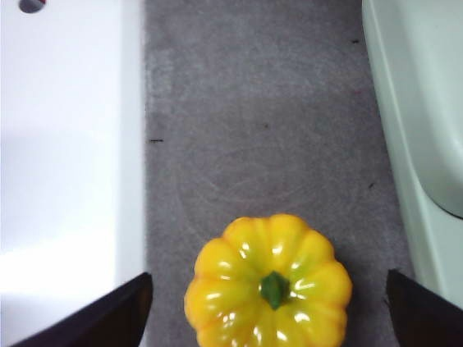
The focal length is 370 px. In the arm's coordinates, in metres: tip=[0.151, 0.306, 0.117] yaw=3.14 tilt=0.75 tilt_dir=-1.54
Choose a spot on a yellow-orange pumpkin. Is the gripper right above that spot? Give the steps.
Yellow-orange pumpkin: pixel (268, 299)
Going straight down, the gripper lands at: (273, 297)
Error right in the image ≈ -0.002 m
Error up in the image ≈ -0.001 m
Image right, in the arm's axes = (cos(yaw), sin(yaw)) = (cos(3.14), sin(3.14)) = (-1.000, 0.002)
Image up, in the arm's axes = (-sin(yaw), cos(yaw)) = (-0.002, -1.000)
Move = error right · image right + error up · image up = -0.002 · (-1.000, 0.002) + (-0.001) · (-0.002, -1.000) = (0.002, 0.001) m
New position = tip + move = (0.151, 0.306) + (0.002, 0.001) = (0.153, 0.307) m
Distance to move = √(0.002² + 0.001²) = 0.002 m
Lined up (within 0.02 m)? 0.002 < 0.02, so yes
